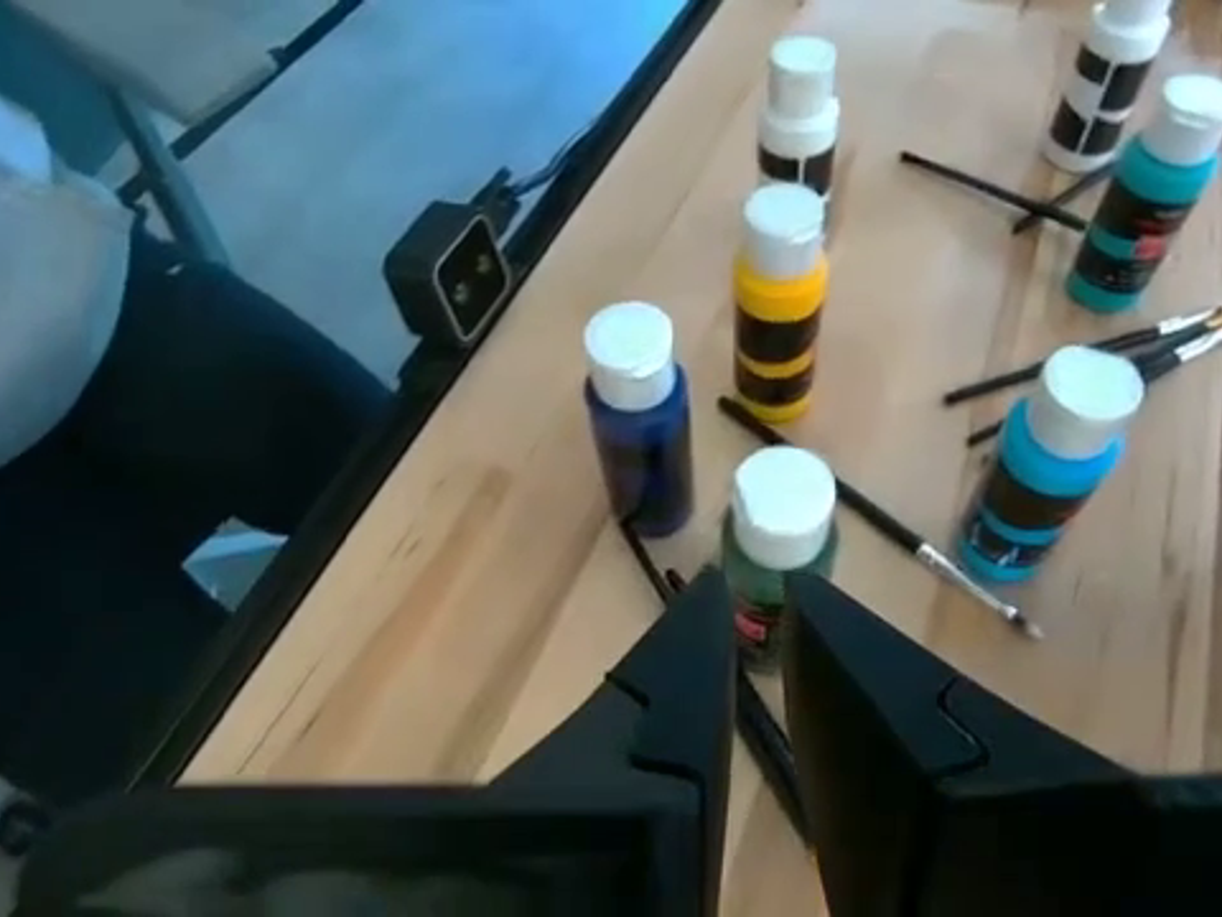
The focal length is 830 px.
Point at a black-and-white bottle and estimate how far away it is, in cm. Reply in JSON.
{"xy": [1083, 143], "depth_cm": 41.8}
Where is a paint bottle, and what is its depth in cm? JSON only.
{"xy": [1167, 166], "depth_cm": 31.7}
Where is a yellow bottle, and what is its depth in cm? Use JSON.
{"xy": [782, 268], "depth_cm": 28.4}
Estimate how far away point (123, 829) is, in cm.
3.4
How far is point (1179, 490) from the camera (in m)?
0.326
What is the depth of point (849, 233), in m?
0.414
